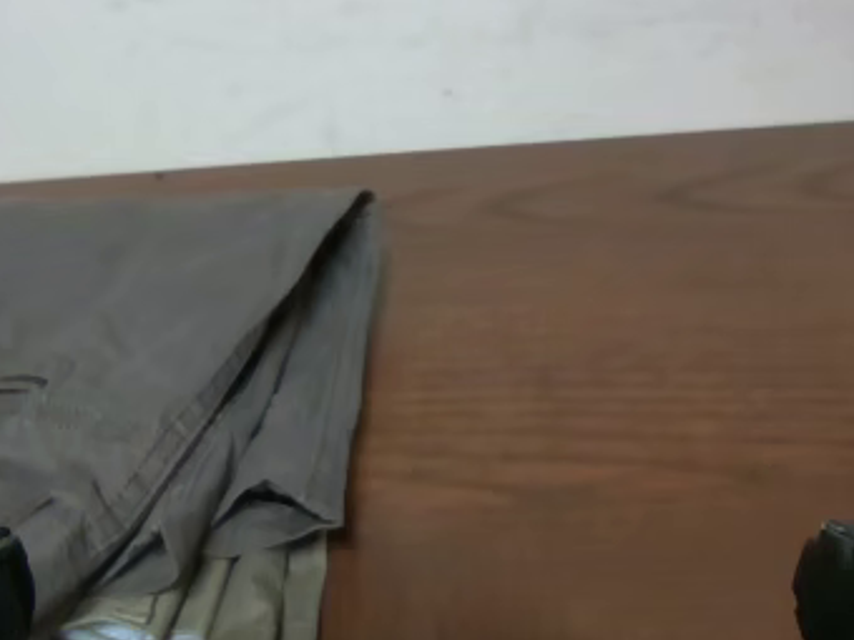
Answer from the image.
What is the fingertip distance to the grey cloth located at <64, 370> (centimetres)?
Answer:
26 centimeters.
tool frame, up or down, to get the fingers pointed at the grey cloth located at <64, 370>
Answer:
Down.
